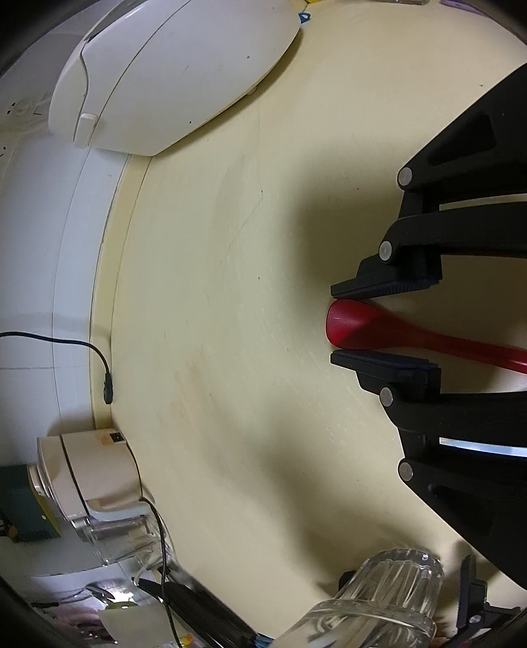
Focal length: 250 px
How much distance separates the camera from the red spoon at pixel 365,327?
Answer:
Approximately 4.5 inches
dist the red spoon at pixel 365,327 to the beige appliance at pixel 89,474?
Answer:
Approximately 17.8 inches
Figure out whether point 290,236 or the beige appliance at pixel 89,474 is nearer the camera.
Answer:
Point 290,236
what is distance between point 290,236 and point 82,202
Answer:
Approximately 15.5 inches
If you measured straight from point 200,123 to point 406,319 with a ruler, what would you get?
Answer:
Approximately 10.6 inches
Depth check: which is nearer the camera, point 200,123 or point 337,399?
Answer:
Point 337,399
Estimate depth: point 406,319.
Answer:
Approximately 4.2 inches
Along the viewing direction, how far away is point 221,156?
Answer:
Approximately 7.8 inches
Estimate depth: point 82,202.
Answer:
Approximately 11.3 inches
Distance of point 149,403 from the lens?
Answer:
Approximately 11.3 inches
